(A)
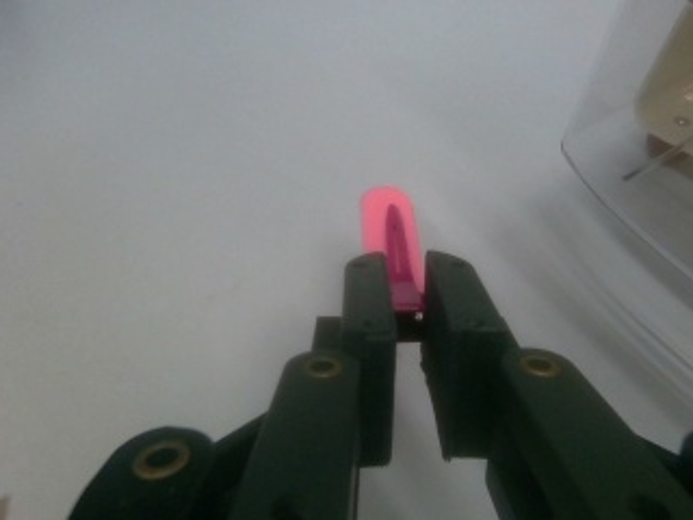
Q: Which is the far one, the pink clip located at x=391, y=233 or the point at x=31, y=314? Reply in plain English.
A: the point at x=31, y=314
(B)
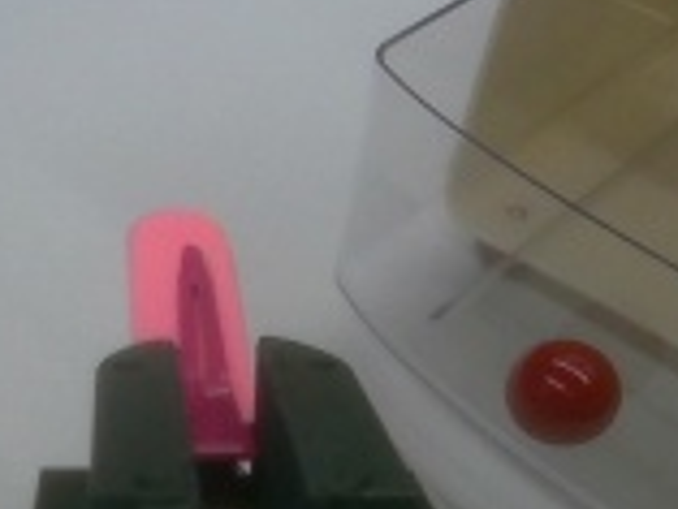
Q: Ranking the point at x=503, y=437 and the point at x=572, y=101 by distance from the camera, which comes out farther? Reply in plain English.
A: Probably the point at x=572, y=101.
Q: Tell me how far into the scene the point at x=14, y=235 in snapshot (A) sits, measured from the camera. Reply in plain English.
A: Roughly 0.176 m from the viewpoint.
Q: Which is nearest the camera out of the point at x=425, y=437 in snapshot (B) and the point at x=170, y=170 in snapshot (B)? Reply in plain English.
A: The point at x=425, y=437 in snapshot (B), I think.
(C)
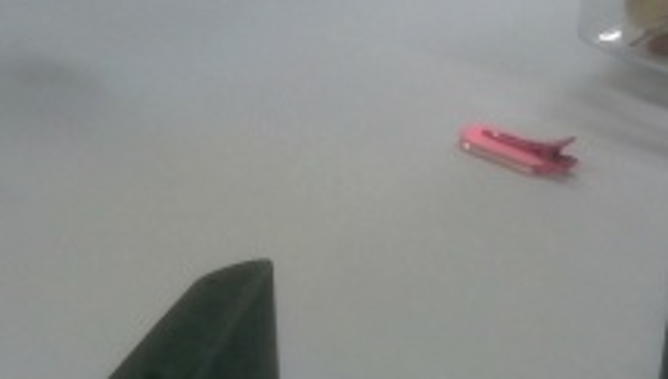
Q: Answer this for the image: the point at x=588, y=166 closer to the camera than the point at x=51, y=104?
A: Yep.
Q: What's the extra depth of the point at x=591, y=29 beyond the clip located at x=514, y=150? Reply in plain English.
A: By about 0.043 m.
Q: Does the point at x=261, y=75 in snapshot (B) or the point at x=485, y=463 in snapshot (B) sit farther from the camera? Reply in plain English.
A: The point at x=261, y=75 in snapshot (B) lies farther out.
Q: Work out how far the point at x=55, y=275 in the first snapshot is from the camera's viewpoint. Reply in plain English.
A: 0.166 m.
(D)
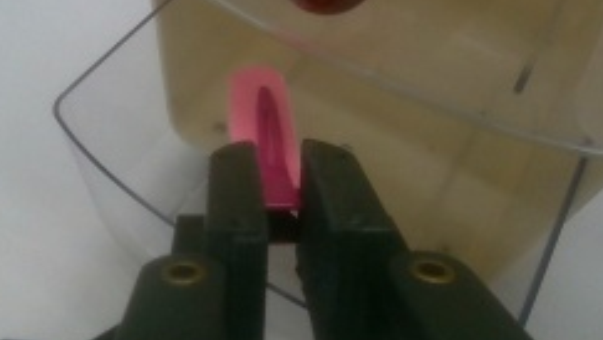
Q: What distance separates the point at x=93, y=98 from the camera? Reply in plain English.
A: The depth is 0.146 m.
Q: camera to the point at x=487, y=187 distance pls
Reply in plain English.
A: Looks like 0.214 m.
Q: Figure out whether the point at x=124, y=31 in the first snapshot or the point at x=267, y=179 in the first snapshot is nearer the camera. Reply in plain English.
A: It looks like the point at x=267, y=179 in the first snapshot is nearer.
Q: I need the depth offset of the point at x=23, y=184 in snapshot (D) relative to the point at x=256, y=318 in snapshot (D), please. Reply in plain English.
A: The gap is 0.133 m.
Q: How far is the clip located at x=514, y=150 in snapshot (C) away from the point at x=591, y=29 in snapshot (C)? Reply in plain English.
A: Around 0.086 m, point to point.
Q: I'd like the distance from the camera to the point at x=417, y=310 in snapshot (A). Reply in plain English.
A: Looks like 0.097 m.
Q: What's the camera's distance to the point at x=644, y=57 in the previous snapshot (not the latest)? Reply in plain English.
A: That's 0.279 m.
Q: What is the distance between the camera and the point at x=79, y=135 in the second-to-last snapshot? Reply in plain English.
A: Somewhere near 0.336 m.
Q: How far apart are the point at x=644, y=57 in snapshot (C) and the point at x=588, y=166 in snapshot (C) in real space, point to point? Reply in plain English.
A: About 0.061 m.
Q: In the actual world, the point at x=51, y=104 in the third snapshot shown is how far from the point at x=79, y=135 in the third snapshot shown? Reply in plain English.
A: Best guess: 0.044 m.
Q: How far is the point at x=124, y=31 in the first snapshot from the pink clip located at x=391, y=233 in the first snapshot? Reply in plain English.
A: approx 0.208 m
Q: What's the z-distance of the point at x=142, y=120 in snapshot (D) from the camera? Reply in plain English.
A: The camera is 0.232 m from the point at x=142, y=120 in snapshot (D).
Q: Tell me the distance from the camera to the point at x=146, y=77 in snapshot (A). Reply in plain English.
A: I'd say 0.227 m.
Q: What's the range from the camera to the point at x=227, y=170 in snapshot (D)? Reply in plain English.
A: 0.093 m, roughly.
